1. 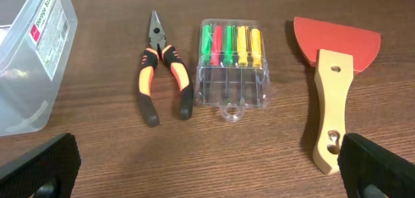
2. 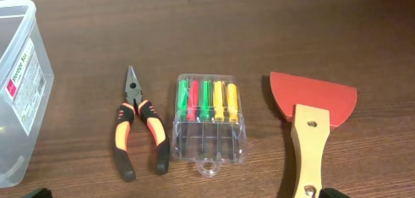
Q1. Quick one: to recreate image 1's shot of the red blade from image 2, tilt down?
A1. yes

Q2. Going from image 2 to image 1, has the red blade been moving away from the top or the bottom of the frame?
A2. the bottom

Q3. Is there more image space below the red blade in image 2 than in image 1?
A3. no

